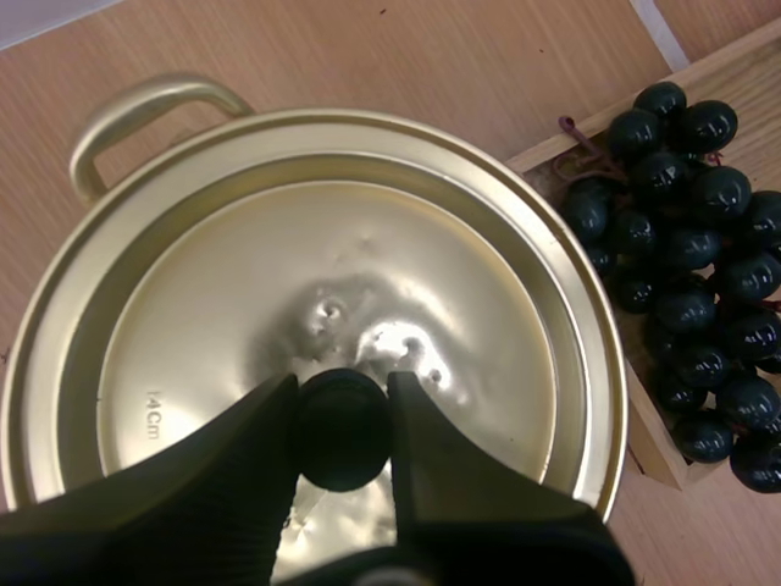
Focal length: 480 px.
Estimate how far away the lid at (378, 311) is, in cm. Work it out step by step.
True size ≈ 16.1 cm
Edges: (31, 306), (609, 315)
Apparent size = √((609 - 31)² + (315 - 306)²) = 578 px
Distance = focal length × true size / apparent size = 480 × 16.1 / 578 = 13.4 cm
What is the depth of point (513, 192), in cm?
14.1
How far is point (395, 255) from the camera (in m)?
0.145
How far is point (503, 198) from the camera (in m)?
0.141
